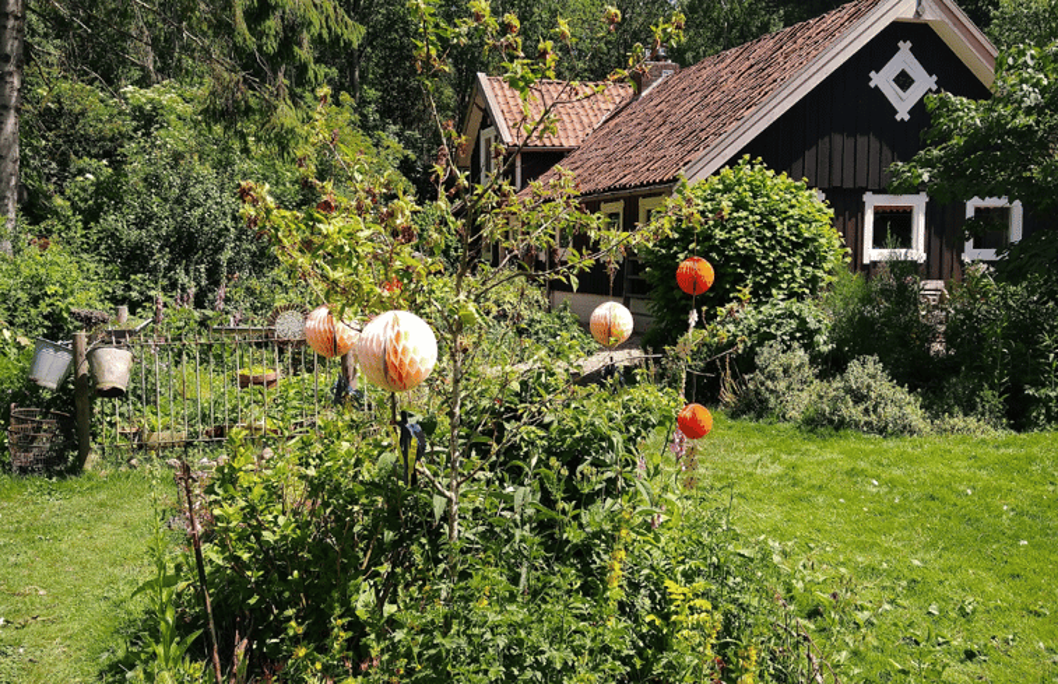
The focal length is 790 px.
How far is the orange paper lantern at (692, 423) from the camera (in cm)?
382.9
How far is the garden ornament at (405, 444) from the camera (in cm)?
286.1
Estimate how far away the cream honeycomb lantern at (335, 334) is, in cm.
364.3
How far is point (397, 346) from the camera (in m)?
2.709
